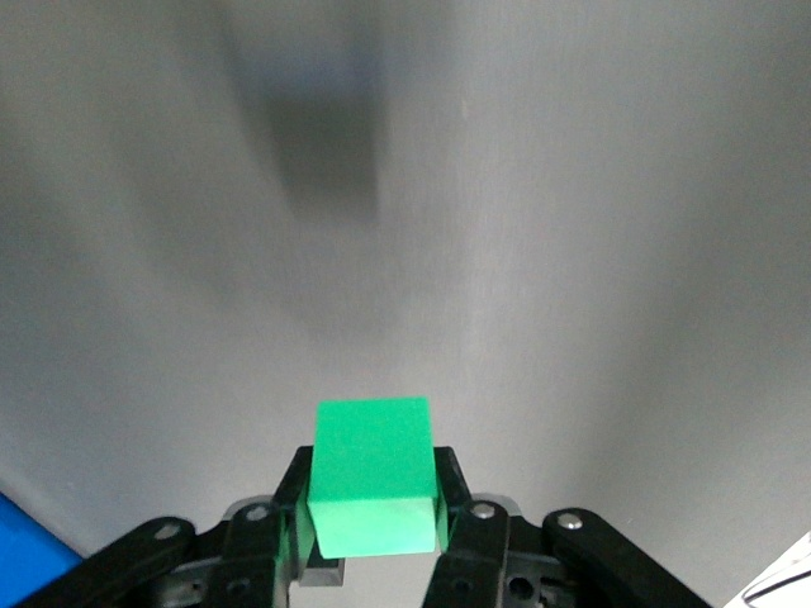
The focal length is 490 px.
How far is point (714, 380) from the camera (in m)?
0.273
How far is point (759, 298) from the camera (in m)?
0.235
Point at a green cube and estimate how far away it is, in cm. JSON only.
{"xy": [373, 478], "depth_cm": 13.3}
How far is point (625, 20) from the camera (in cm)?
16.0
